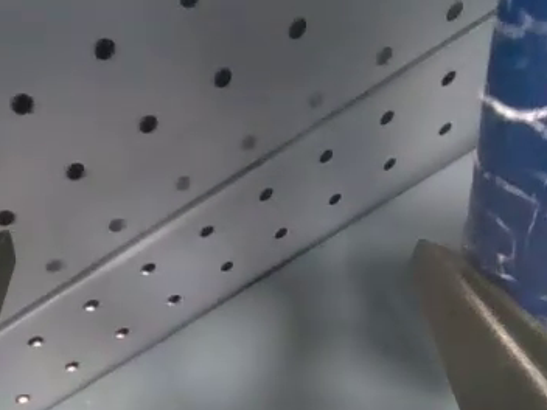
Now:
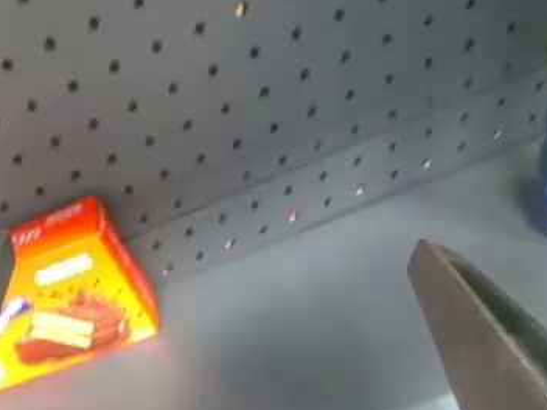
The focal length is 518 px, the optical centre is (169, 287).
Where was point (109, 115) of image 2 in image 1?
out of view
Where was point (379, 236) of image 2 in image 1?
[214, 375]
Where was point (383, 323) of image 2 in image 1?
out of view
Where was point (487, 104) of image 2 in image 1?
[356, 118]
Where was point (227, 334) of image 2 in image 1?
out of view
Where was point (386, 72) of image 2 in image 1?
[128, 102]
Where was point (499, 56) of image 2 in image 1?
[358, 28]
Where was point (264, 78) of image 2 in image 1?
out of view
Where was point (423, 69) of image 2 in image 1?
[208, 81]
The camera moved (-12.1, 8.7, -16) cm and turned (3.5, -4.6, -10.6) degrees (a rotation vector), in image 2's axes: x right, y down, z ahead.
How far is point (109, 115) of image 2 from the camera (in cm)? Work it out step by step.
Match in image 1: out of view, so can't triangulate
Depth ~ 29.6 cm
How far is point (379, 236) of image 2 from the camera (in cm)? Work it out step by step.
Match in image 1: (214, 375)
Lens distortion: small
With the camera's turn undone = (214, 375) rotated by (-3.5, 4.6, 10.6) degrees = (237, 420)
Disparity in y = 420 - 236 = 184 px
Pixels from centre = 420 - 287 = 133 px
Depth = (focal length * move down - pixels from centre * move ahead) / disparity = (518 * 8.7 - 133 * (-16)) / 184 = (4506.6 - (-2128)) / 184 = 6634.6 / 184 = 36.1 cm
